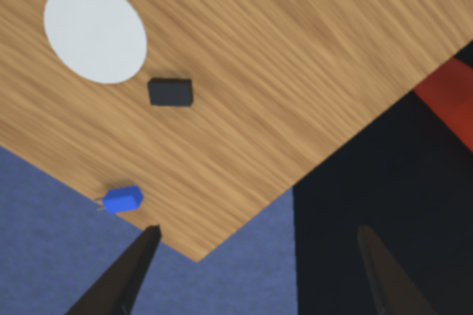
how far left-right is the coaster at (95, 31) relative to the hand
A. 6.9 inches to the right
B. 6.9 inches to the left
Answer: B. 6.9 inches to the left
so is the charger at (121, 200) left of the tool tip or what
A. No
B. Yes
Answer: B. Yes
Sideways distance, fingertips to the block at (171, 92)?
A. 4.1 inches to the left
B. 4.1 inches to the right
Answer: A. 4.1 inches to the left
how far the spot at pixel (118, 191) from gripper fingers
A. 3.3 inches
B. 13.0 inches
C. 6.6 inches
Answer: B. 13.0 inches
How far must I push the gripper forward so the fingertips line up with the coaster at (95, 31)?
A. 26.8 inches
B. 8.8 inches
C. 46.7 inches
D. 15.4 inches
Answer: B. 8.8 inches
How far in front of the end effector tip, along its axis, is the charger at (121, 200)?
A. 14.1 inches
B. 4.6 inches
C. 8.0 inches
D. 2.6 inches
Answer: C. 8.0 inches
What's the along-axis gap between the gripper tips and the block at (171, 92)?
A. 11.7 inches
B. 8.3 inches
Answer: B. 8.3 inches
